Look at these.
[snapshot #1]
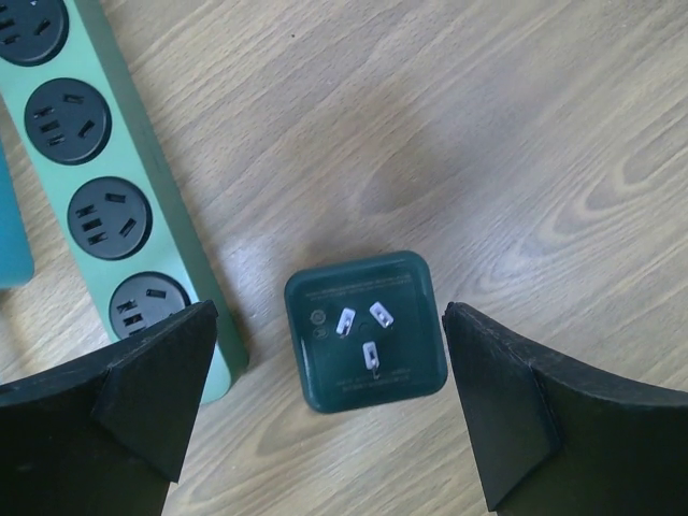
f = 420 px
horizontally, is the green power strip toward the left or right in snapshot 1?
Left.

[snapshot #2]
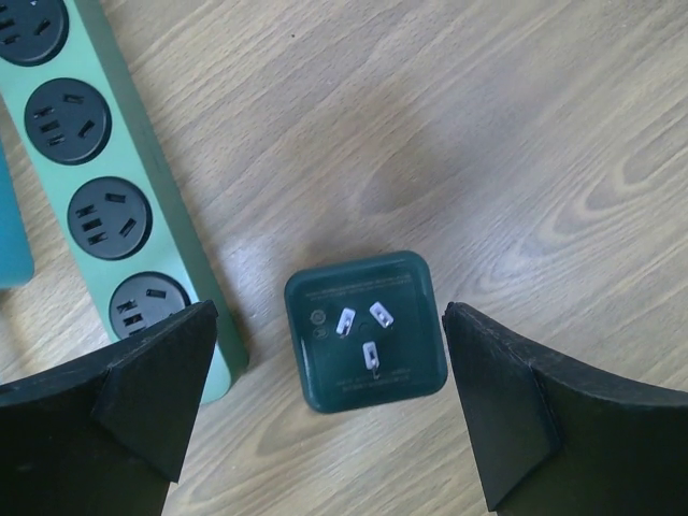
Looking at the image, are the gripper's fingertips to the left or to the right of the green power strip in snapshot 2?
Right.

